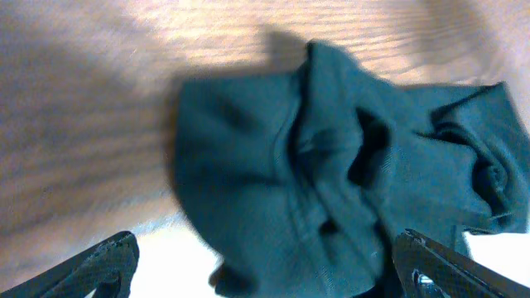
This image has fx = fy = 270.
the black fabric at pixel (x=332, y=160) alignment move from the gripper axis (centimetres; positive means right and down): (+4, +0)
the black fabric at pixel (x=332, y=160) ahead of fingertips along the gripper's pointing direction (centimetres): 6
